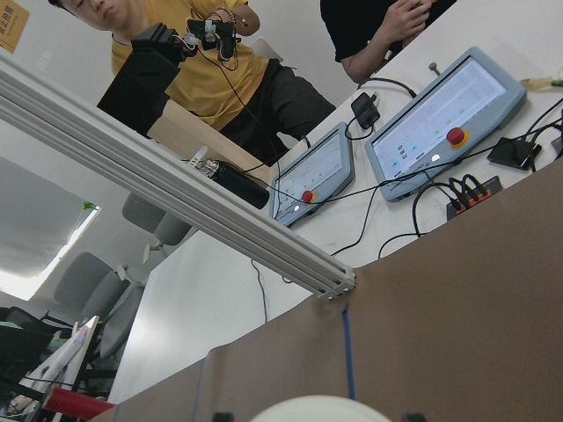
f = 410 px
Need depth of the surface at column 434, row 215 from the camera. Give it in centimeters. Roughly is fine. 72 cm
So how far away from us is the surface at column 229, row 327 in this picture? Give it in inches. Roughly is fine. 42 in
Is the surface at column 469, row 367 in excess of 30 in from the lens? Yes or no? no
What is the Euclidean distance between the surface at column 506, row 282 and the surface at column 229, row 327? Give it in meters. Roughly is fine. 0.76 m
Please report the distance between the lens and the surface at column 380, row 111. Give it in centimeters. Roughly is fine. 103 cm
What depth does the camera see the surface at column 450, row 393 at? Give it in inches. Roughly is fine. 17 in
